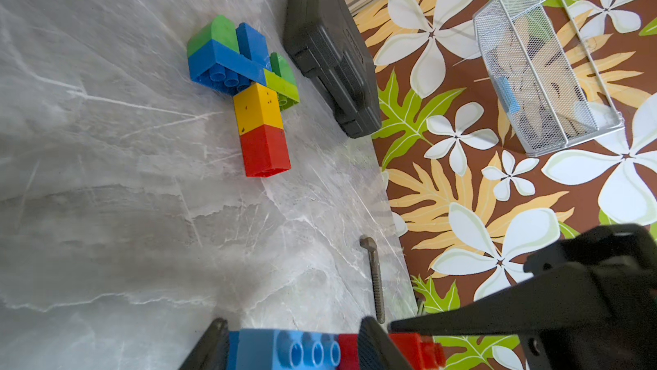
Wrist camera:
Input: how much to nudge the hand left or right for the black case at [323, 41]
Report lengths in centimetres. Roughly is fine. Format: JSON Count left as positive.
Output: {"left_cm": -4}
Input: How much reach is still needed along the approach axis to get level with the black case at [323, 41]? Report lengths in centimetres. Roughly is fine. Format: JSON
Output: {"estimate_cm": 35}
